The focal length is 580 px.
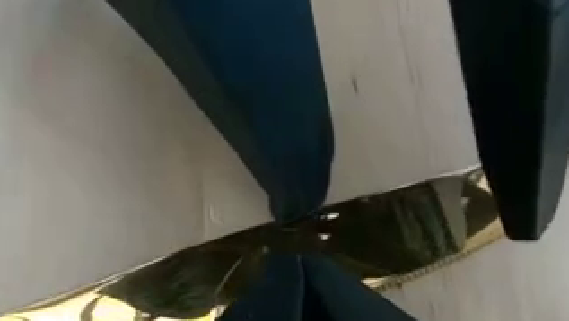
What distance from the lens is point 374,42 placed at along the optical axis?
0.548 feet

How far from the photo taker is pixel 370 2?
0.173m

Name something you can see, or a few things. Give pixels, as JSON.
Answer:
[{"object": "knife", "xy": [243, 284]}]

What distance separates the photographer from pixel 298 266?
0.100 m

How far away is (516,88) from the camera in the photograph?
0.083 meters

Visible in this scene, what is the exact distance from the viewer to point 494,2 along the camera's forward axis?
2.95 inches
